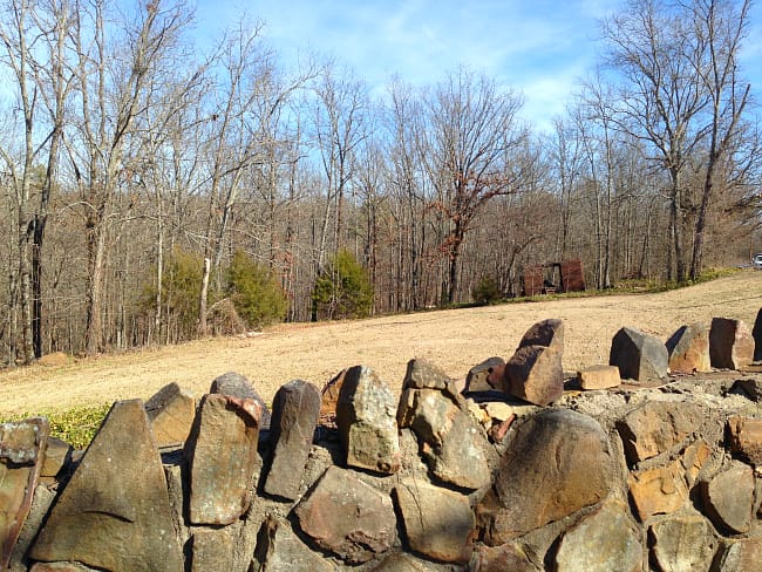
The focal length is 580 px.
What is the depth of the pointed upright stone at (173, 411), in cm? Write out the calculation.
Edges: (170, 382), (170, 447)
Actual size ≈ 18.2 cm
Size in the image = 447 - 382 = 65 px
Distance from the camera = focal length × actual size / size in the image = 580 × 18.2 / 65 = 162.4 cm
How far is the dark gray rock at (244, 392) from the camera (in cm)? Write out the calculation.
Edges: (212, 380), (270, 421)
Actual size ≈ 21.3 cm
Size in the image = √((270 - 212)² + (421 - 380)²) = 71 px
Distance from the camera = focal length × actual size / size in the image = 580 × 21.3 / 71 = 174.0 cm
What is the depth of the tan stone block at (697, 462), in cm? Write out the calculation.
Edges: (709, 446), (685, 480)
Actual size ≈ 12.4 cm
Size in the image = √((709 - 685)² + (480 - 446)²) = 42 px
Distance from the camera = focal length × actual size / size in the image = 580 × 12.4 / 42 = 171.2 cm
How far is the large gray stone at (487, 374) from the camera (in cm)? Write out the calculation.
Edges: (466, 376), (502, 376)
Actual size ≈ 11.9 cm
Size in the image = 502 - 466 = 36 px
Distance from the camera = focal length × actual size / size in the image = 580 × 11.9 / 36 = 191.7 cm
